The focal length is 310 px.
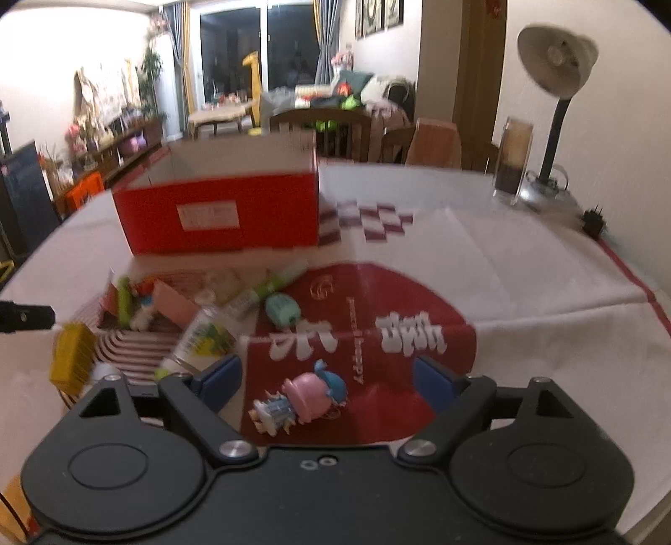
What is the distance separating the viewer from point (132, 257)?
39.6 cm

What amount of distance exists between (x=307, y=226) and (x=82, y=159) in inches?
128.19

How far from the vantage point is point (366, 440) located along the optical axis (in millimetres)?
216

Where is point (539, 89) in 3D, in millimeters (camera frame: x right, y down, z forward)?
(695, -658, 699)

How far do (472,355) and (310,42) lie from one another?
16.524 feet

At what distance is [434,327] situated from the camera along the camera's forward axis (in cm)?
28.5

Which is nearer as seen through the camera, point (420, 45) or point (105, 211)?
point (105, 211)

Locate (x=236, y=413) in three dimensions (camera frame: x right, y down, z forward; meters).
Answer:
(-0.075, 0.101, 0.229)

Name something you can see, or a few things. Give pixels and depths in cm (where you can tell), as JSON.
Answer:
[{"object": "pink-hatted figurine", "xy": [300, 403], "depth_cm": 21.5}, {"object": "glass jar", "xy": [512, 162]}, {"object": "green-capped bottle", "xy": [201, 340], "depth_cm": 22.5}, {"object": "desk lamp", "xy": [557, 59]}]

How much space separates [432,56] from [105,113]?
11.061 ft

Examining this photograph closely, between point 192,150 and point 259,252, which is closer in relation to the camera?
point 259,252

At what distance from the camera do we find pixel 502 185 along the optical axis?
551mm

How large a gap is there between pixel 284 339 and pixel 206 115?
3612 mm

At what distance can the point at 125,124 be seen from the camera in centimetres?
289.2

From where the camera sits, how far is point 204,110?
3.257 meters

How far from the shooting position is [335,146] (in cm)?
176.7

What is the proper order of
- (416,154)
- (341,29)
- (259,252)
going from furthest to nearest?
(341,29), (416,154), (259,252)

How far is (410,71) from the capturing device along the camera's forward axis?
1792 mm
